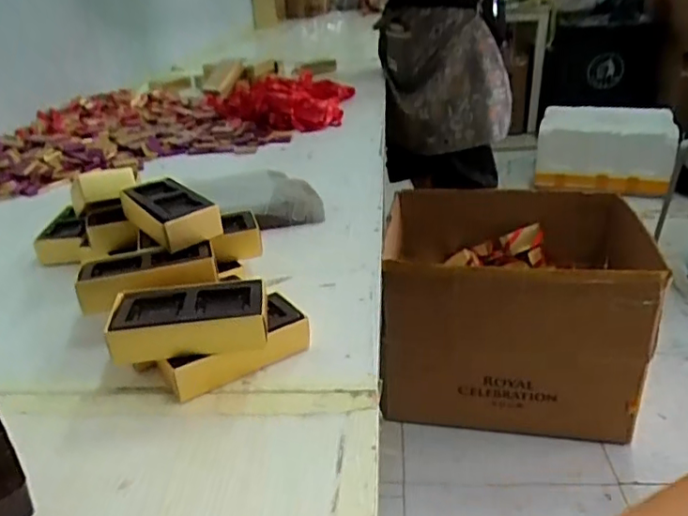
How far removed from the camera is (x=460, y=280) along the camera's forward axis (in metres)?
1.157

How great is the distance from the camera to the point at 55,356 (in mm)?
504

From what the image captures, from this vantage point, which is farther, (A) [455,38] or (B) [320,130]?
(A) [455,38]

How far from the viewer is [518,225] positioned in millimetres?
1572

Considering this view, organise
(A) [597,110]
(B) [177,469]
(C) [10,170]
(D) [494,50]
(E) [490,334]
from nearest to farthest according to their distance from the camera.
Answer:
(B) [177,469]
(C) [10,170]
(E) [490,334]
(D) [494,50]
(A) [597,110]

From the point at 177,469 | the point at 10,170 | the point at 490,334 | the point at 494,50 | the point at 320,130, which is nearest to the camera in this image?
the point at 177,469

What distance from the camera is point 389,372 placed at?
1.336 metres

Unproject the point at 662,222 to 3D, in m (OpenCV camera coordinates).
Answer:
(1.193, -0.132, 2.177)

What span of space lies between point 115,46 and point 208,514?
1441mm

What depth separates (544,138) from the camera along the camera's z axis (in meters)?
2.613

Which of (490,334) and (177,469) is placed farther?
(490,334)

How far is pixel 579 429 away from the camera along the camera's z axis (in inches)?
52.31

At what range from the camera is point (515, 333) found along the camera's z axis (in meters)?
1.215

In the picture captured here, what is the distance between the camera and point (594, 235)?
150.7cm

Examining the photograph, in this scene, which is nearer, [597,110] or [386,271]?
[386,271]

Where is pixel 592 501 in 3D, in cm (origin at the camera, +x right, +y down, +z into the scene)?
(50.1, 49.0, 116.9)

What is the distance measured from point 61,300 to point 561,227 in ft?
4.223

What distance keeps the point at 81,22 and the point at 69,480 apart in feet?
4.429

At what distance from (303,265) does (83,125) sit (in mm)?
804

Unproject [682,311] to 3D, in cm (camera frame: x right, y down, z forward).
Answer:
(104.2, 16.3, 178.6)

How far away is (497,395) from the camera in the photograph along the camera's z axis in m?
1.309

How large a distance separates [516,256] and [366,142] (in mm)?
733

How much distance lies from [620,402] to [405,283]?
0.573 metres
